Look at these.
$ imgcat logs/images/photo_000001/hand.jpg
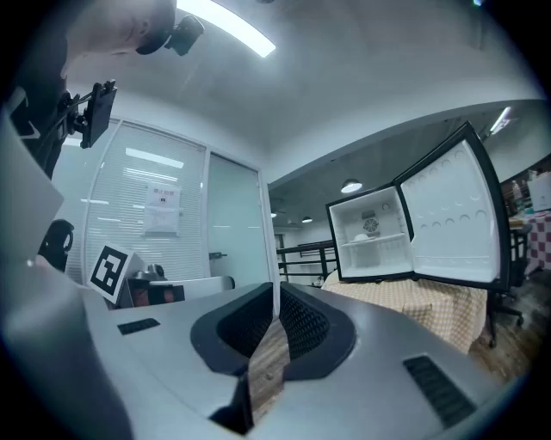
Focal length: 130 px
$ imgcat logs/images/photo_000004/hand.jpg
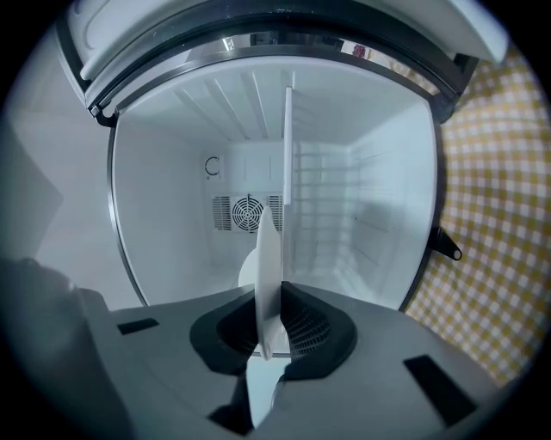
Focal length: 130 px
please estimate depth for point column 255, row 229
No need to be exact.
Roughly 0.3m.
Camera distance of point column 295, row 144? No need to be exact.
Maybe 0.3m.
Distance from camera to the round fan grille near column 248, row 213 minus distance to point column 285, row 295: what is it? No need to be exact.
Depth difference is 0.2m.
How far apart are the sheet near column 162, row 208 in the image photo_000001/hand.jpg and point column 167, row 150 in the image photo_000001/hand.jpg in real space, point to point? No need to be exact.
It comes to 0.7m.
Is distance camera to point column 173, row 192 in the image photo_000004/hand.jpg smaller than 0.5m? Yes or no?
Yes
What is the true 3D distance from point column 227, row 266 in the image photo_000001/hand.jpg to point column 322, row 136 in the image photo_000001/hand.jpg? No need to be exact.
The distance is about 2.2m.
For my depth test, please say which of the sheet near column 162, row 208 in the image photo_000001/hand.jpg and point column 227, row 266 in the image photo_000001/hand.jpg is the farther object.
Looks like point column 227, row 266 in the image photo_000001/hand.jpg.
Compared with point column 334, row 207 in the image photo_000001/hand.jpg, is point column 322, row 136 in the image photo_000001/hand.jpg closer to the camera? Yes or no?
No
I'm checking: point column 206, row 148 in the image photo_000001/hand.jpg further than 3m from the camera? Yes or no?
No
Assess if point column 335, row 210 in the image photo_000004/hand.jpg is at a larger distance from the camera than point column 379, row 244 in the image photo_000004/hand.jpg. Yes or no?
Yes
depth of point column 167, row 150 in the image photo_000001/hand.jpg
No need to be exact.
Approximately 1.1m.
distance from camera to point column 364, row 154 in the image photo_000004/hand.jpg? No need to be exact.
About 0.2m from the camera.
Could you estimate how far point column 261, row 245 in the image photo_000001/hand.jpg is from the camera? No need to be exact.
I'd estimate 1.8m.
